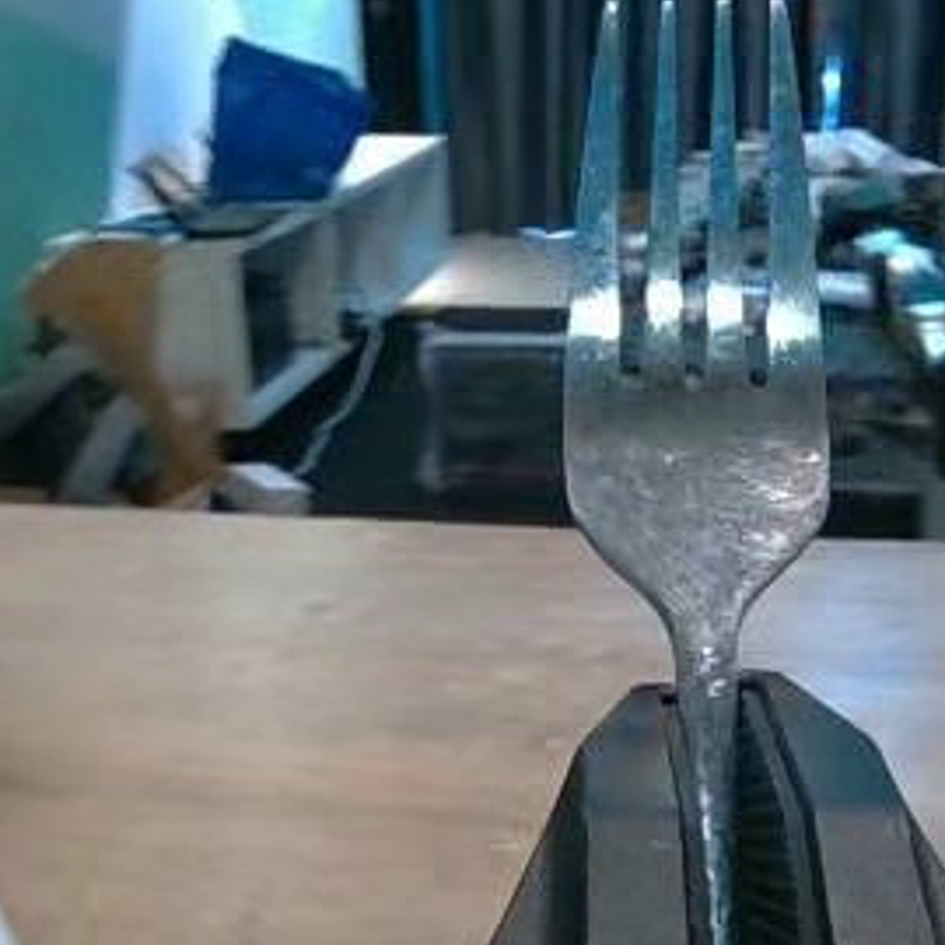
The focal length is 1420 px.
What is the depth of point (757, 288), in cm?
13.2
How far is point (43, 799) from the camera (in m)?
0.441
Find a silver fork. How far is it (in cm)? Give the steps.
Pixel: (691, 418)
Endpoints: (582, 525), (817, 525)
Size in pixels = 817 - 582 = 235 px
Real size ~ 2.0 cm
Depth = focal length * real size / size in pixels = 1420 * 2.0 / 235 = 12.1 cm
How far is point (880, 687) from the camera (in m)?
0.496
